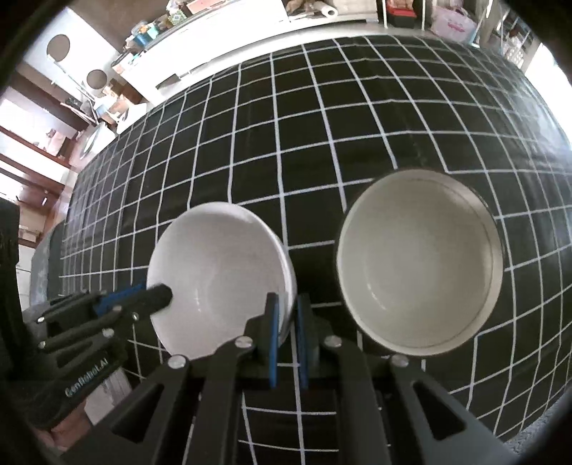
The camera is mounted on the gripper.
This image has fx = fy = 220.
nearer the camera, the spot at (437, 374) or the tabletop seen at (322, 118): the spot at (437, 374)
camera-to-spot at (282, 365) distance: 160mm
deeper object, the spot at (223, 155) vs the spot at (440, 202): the spot at (223, 155)
